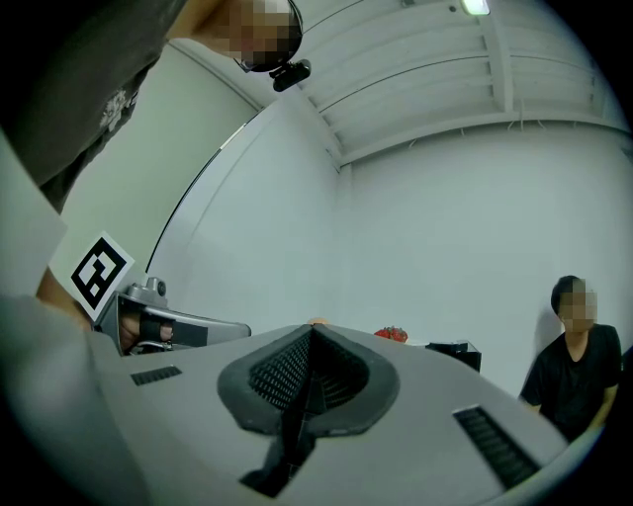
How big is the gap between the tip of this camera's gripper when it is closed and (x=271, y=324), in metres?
0.702

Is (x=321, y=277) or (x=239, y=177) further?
(x=321, y=277)

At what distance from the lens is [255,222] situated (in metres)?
0.710

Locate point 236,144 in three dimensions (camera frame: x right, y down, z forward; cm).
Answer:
(-42.9, -57.0, 64.6)

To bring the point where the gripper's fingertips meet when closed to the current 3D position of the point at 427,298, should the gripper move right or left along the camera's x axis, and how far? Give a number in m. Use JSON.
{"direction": "right", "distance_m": 0.656}

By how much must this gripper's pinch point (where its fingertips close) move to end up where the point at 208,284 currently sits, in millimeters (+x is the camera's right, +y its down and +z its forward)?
(-416, 76, 395)

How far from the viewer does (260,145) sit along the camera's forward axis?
77.4 cm

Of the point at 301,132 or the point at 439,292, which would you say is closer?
the point at 439,292

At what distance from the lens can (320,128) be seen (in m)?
1.264

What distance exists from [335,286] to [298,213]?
1.885ft

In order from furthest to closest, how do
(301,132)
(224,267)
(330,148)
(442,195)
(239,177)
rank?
(330,148), (301,132), (442,195), (239,177), (224,267)

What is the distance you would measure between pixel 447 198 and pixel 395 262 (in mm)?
622

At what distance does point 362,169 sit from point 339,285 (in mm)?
1249

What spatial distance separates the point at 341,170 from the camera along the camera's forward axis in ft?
5.160

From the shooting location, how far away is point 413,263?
0.863 meters

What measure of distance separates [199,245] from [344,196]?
1.263 m

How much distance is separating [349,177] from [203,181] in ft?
4.432

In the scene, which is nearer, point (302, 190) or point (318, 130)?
point (302, 190)

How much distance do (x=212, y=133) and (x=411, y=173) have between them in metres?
1.560

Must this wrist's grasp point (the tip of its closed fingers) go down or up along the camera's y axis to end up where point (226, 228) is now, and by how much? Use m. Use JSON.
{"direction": "up", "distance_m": 0.150}

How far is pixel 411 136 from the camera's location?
42.65 inches

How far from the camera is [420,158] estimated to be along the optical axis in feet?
3.512

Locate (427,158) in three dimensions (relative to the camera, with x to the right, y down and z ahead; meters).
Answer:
(0.988, -0.826, 1.028)

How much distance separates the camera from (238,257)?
0.621 metres

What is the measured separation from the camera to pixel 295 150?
102.9cm

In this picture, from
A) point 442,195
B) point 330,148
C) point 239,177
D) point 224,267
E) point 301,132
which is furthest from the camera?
point 330,148

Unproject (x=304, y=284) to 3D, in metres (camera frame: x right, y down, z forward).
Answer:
(-0.080, 0.207, 0.916)
